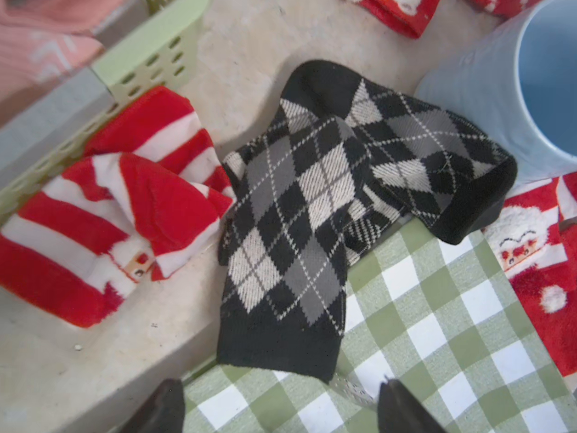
> To pan the camera from the black-and-grey argyle sock at pixel [303, 218] toward the red striped sock at pixel [117, 227], which way should it not turn, right or left?
right
> From the camera's view, does the red striped sock at pixel [117, 227] add to the count of things on the gripper's left side?
yes
